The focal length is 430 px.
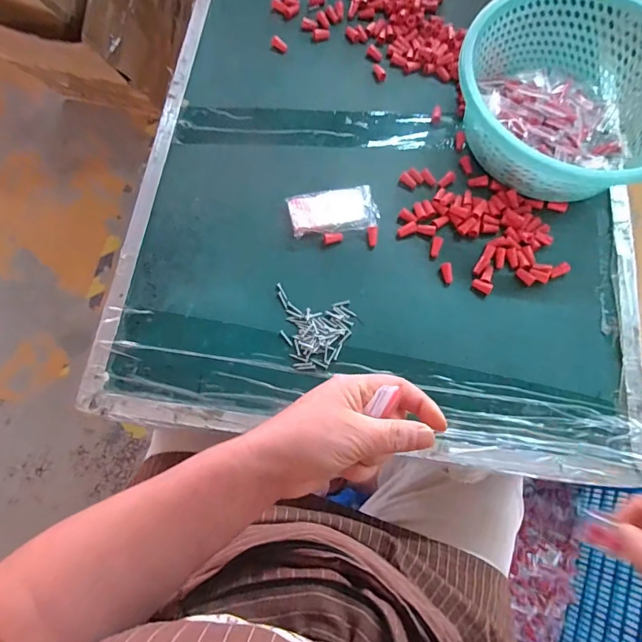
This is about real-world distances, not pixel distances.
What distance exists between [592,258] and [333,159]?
1.115ft

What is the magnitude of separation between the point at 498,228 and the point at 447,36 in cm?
30.0

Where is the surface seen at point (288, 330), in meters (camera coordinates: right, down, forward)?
(-0.036, 0.011, 0.483)

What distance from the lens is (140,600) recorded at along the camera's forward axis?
0.901 ft

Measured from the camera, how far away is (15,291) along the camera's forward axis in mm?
1226

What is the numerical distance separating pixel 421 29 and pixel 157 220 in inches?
17.87

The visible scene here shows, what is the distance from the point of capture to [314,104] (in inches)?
23.26

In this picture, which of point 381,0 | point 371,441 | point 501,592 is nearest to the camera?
point 371,441

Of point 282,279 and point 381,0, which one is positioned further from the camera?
point 381,0

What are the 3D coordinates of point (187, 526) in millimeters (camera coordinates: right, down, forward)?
(-85, 132, 278)

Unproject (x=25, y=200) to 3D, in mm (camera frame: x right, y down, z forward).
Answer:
(-915, -372, 1347)

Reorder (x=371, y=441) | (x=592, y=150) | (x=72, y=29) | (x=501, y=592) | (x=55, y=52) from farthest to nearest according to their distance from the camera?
1. (x=55, y=52)
2. (x=72, y=29)
3. (x=592, y=150)
4. (x=501, y=592)
5. (x=371, y=441)

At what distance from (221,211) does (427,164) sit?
10.49 inches

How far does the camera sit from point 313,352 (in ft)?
1.558

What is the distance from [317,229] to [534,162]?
0.831 ft

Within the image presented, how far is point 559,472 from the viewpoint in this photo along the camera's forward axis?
45.1 cm

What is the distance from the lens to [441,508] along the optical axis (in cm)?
52.8

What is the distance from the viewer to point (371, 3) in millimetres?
635

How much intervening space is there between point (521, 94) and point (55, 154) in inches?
54.78

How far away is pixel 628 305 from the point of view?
19.95 inches

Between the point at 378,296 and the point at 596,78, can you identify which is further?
the point at 596,78

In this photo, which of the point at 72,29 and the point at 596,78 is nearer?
the point at 596,78

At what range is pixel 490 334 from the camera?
19.52 inches
